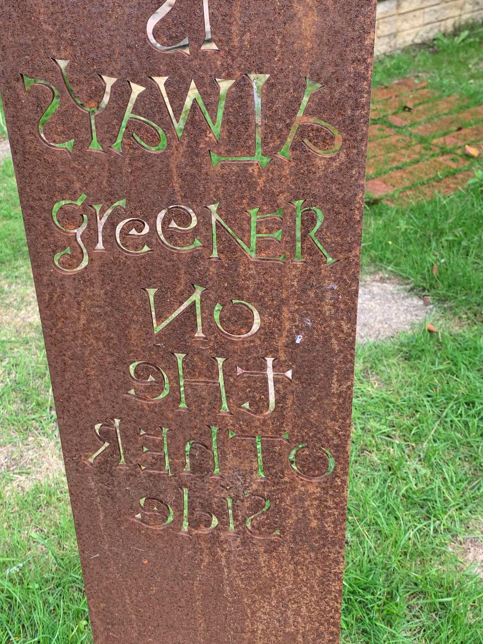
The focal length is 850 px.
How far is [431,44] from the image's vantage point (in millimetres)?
5514

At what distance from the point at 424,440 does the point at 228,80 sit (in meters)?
1.74

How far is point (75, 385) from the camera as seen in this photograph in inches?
49.8

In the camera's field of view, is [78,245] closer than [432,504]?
Yes

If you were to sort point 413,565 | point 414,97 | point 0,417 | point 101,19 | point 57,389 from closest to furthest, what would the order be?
point 101,19, point 57,389, point 413,565, point 0,417, point 414,97

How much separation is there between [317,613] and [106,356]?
0.57m

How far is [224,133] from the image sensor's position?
103 centimetres

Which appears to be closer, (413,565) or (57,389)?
(57,389)

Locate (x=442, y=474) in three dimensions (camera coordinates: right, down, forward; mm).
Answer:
(567, 428, 2425)

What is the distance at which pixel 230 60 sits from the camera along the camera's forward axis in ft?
3.24

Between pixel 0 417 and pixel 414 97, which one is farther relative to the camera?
pixel 414 97

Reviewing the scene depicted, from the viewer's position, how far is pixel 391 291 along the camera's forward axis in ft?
10.5

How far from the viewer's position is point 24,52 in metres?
1.02

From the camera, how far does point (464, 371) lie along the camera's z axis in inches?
107

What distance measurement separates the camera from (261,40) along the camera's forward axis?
97 cm

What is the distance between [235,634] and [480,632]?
2.69 feet

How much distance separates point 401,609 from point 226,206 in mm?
1337

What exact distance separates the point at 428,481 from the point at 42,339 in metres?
1.50

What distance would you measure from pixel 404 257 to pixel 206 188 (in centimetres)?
232

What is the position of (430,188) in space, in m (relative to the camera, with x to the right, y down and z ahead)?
(0.84, -0.60, 3.79)

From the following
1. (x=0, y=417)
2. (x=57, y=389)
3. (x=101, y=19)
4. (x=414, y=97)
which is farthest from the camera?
(x=414, y=97)

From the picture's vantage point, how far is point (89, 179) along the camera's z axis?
109 cm

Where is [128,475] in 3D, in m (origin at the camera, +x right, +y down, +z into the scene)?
(-0.18, 0.24, 1.34)
